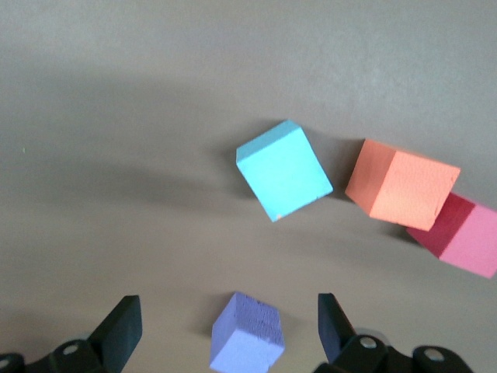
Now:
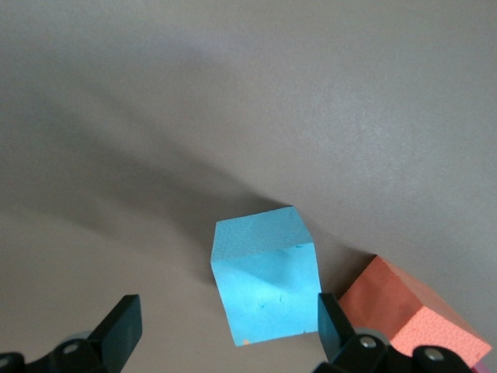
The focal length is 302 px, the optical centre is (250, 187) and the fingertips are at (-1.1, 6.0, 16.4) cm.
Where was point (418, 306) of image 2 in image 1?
[393, 153]
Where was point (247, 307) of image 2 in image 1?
[271, 188]
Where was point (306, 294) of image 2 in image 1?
[309, 166]
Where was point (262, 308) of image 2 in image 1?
[282, 186]
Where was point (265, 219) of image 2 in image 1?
[269, 132]
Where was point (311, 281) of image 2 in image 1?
[309, 156]
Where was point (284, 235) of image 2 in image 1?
[283, 132]
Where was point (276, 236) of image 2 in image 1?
[277, 135]
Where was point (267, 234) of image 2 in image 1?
[271, 136]
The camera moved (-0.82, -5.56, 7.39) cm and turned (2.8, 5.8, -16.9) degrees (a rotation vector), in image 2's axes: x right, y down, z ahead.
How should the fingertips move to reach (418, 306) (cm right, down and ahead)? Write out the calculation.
Same point in image 1: (393, 153)
Lens distortion: small
Without the rotation = (393, 153) rotated by (-2.8, -5.8, 16.9) degrees = (359, 206)
Shift in y = 206 - 306 = -100 px
Pixels from centre = 206 - 187 = 19 px
Depth = (focal length * move down - pixels from centre * move ahead) / shift = (302 * (-5.56) - 19 * 7.39) / (-100) = (-1679.12 - 140.41) / (-100) = -1819.53 / (-100) = 18.2 cm
Right of the camera: about 10.3 cm
Down from the camera: about 7.3 cm
From the fingertips = (right, down, depth) - fingertips = (10.3, 7.3, 18.2) - (-1.1, 6.0, 16.4) = (11.4, 1.3, 1.8) cm
Between the fingers? no
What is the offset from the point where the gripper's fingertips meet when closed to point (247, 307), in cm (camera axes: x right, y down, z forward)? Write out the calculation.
Same point in image 1: (271, 188)
Lens distortion: small
Without the rotation = (271, 188) rotated by (-2.8, -5.8, 16.9) degrees = (237, 204)
Shift in y = 204 - 307 = -103 px
Pixels from centre = 204 - 187 = 17 px
Depth = (focal length * move down - pixels from centre * move ahead) / shift = (302 * (-5.56) - 17 * 7.39) / (-103) = (-1679.12 - 125.63) / (-103) = -1804.75 / (-103) = 17.5 cm
Right of the camera = (x - centre x) * depth / focal length = (247 - 250) * 17.5 / 302 = -0.2 cm
Down from the camera = (y - centre y) * depth / focal length = (307 - 187) * 17.5 / 302 = 7.0 cm
From the fingertips = (right, down, depth) - fingertips = (-0.2, 7.0, 17.5) - (-1.1, 6.0, 16.4) = (0.9, 1.0, 1.1) cm
Between the fingers? maybe
